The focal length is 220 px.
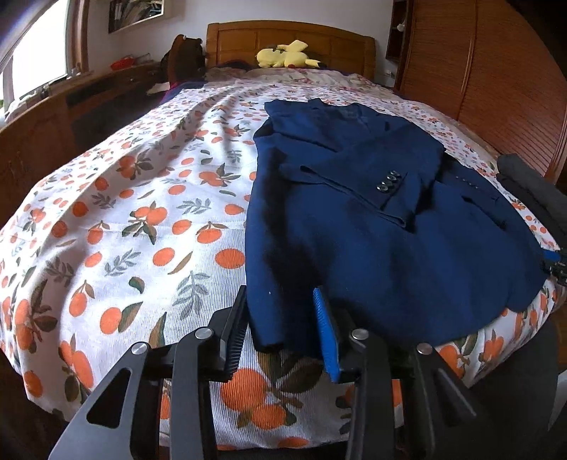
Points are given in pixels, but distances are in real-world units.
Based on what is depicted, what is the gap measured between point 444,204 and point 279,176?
8.14 inches

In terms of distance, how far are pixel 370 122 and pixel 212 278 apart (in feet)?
1.808

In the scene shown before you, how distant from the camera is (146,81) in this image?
1088 mm

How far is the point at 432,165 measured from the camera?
0.270 m

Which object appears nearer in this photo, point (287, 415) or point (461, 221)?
point (287, 415)

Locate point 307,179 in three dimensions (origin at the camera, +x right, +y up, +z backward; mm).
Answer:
(27, 64, -232)

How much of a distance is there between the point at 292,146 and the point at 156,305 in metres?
0.283

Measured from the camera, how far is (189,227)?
0.601ft

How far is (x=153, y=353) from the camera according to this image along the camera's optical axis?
62 mm

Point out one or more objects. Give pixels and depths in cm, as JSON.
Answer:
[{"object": "navy blue jacket", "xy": [354, 230], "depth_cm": 16.7}, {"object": "yellow plush toy", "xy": [283, 57], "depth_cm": 121.4}, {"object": "bed cover", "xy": [124, 212], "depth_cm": 19.0}]

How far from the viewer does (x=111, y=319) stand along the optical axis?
10.7cm

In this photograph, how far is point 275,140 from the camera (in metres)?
0.324

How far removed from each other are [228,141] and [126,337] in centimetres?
32.4

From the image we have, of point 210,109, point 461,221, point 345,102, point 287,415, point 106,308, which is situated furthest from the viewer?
point 345,102

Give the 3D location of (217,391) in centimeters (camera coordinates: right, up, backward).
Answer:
(-3.4, -8.2, -9.1)

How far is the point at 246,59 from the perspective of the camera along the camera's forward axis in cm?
129.6

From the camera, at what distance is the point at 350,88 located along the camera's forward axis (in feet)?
3.693

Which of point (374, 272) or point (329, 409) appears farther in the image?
point (374, 272)
